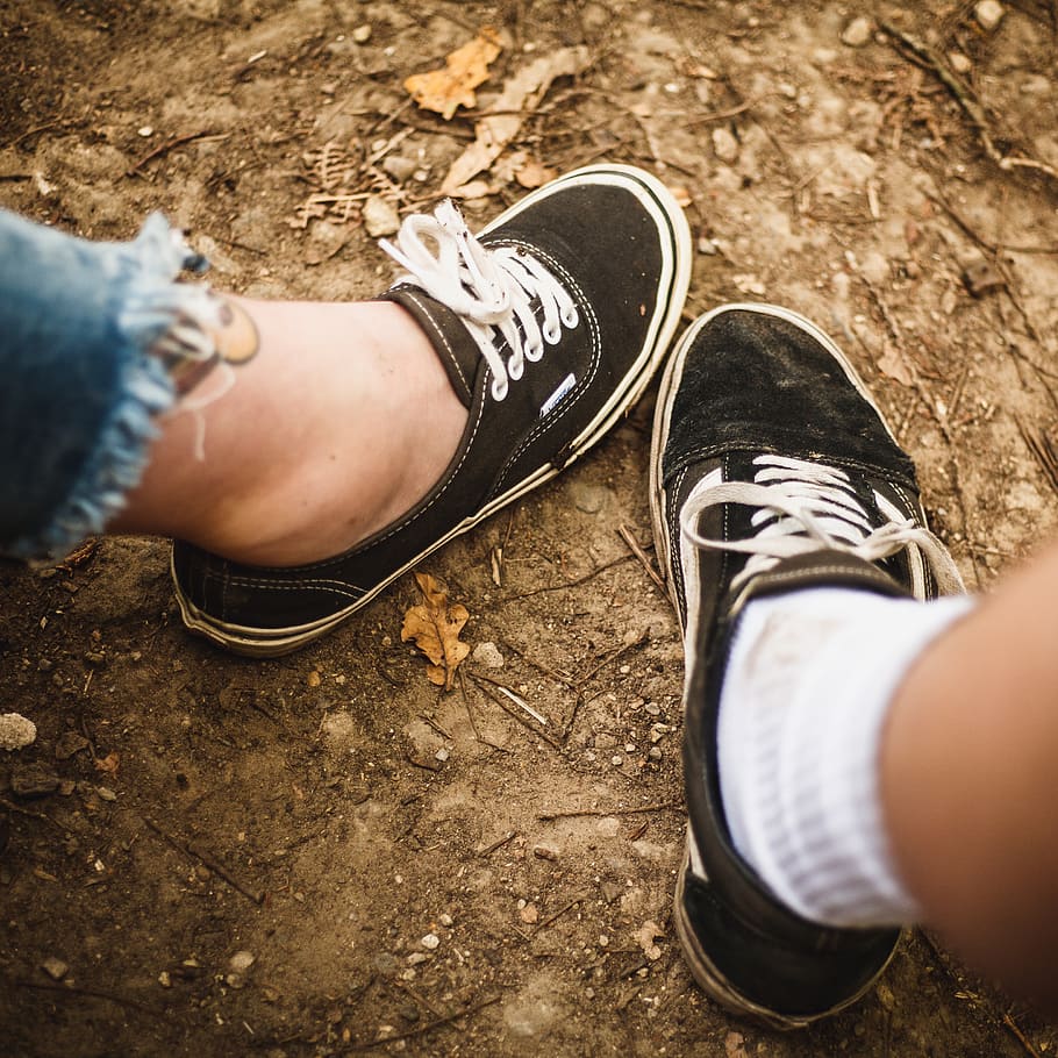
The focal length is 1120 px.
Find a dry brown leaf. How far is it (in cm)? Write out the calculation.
Location: (512, 114)
Opposite edges: (442, 193), (570, 48)
Apparent span = √((570 − 442)² + (193 − 48)²) = 193 px
True span ≈ 9.0 cm
Depth = focal length × true span ÷ apparent span = 1120 × 9.0 ÷ 193 = 52.2 cm
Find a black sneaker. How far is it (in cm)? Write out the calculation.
Location: (733, 543)
Opposite edges: (762, 1020), (773, 311)
Apparent span = √((773 − 762)² + (1020 − 311)²) = 709 px
True span ≈ 26.4 cm
Depth = focal length × true span ÷ apparent span = 1120 × 26.4 ÷ 709 = 41.7 cm
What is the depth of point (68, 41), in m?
0.518
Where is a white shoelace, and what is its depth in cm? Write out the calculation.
Location: (810, 521)
Opposite edges: (690, 498), (950, 556)
Apparent span = √((950 − 690)² + (556 − 498)²) = 266 px
True span ≈ 9.8 cm
Depth = focal length × true span ÷ apparent span = 1120 × 9.8 ÷ 266 = 41.3 cm
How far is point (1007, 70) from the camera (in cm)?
54.7
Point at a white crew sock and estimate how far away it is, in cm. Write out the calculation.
Location: (820, 744)
Opposite edges: (810, 919), (827, 588)
Apparent span = √((827 − 810)² + (919 − 588)²) = 331 px
True span ≈ 9.6 cm
Depth = focal length × true span ÷ apparent span = 1120 × 9.6 ÷ 331 = 32.5 cm
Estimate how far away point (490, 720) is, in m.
0.431
